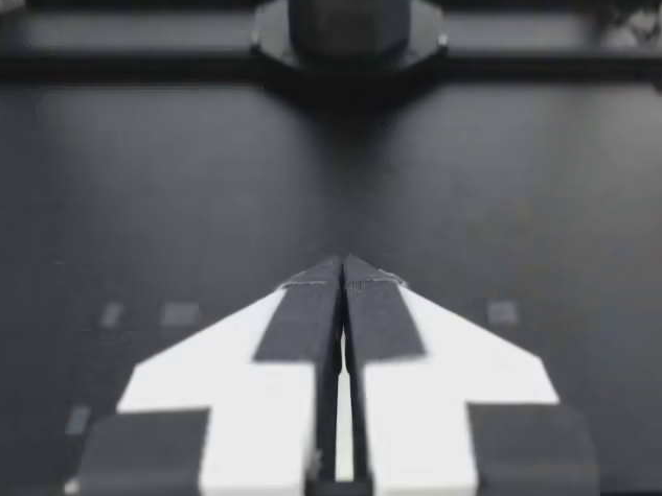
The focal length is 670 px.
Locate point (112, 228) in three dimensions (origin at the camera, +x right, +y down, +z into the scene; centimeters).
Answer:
(-16.9, -1.5, 52.3)

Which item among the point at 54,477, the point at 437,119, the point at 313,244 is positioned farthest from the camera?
the point at 437,119

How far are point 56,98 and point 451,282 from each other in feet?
1.428

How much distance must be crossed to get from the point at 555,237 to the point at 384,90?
247mm

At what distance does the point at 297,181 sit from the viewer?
21.96 inches

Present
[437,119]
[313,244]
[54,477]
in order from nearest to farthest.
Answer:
[54,477]
[313,244]
[437,119]

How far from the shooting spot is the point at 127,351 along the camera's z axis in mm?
436

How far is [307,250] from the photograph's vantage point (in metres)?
0.500

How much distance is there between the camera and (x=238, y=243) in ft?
1.661

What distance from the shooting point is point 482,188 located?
54.3 centimetres

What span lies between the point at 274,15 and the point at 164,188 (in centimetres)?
27.9

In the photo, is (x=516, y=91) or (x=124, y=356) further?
(x=516, y=91)

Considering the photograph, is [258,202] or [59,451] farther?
[258,202]

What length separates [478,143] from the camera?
0.588 m

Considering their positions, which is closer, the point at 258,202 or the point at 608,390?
the point at 608,390

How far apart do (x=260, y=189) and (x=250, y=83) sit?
173 millimetres

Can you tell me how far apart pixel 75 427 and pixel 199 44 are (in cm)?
47.7

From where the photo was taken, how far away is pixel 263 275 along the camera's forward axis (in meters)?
0.483

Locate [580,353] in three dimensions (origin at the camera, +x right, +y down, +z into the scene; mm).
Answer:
(159, 68, 421)

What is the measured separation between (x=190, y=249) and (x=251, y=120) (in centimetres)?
17.2

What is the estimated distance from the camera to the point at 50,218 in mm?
532

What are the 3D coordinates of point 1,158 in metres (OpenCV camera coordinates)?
(-0.288, -0.079, 0.591)

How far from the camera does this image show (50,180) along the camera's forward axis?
567 millimetres
